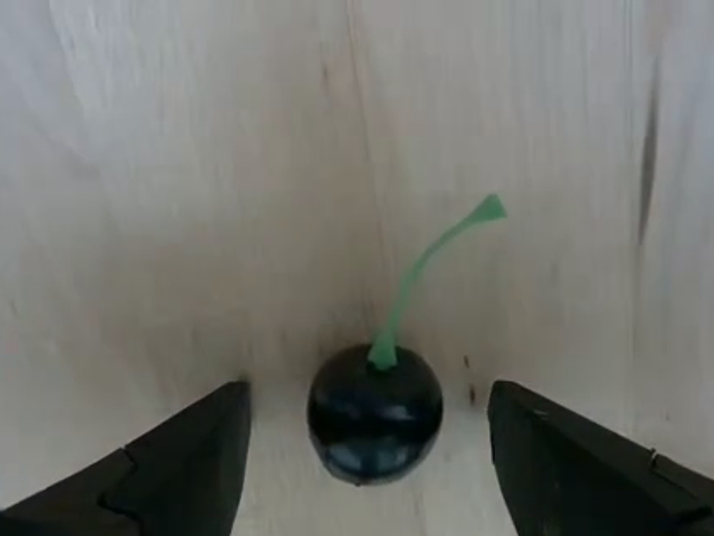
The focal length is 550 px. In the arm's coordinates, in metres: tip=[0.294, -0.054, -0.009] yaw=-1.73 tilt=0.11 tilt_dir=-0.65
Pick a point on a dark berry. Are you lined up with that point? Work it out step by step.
Dark berry: at (373, 414)
Spot straight below the gripper: (373, 408)
Gap right in the picture ≈ -0.003 m
Gap up in the picture ≈ 0.008 m
Picture right, in the arm's axes = (cos(yaw), sin(yaw)) = (cos(-1.73), sin(-1.73)) = (-0.159, -0.987)
Picture up, in the arm's axes = (-sin(yaw), cos(yaw)) = (0.987, -0.159)
Move = gap right × picture right + gap up × picture up = -0.003 × (-0.159, -0.987) + 0.008 × (0.987, -0.159) = (0.008, 0.002) m
Target = tip + move = (0.294, -0.054) + (0.008, 0.002) = (0.302, -0.052) m
Distance to move = √(0.008² + 0.002²) = 0.008 m
Lined up (within 0.02 m)? 0.008 < 0.02, so yes
